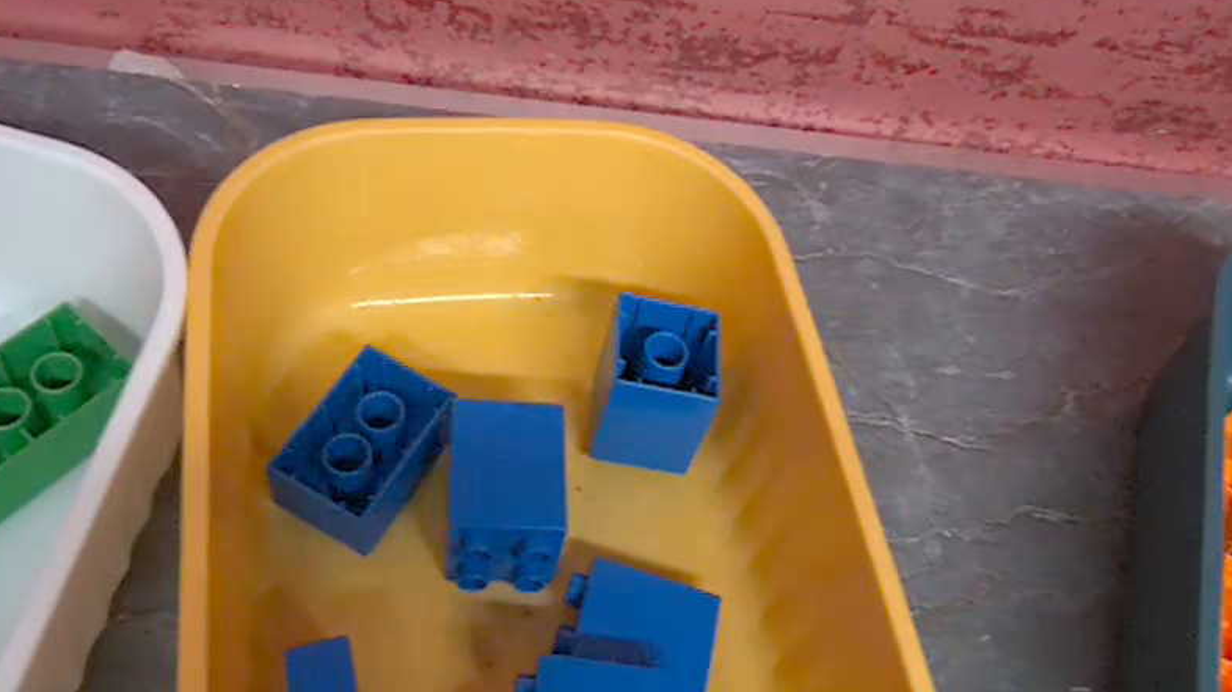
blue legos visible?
yes
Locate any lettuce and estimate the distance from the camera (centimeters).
No lettuce in view, so I can't say.
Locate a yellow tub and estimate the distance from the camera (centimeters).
(482, 146), 31.6 centimeters
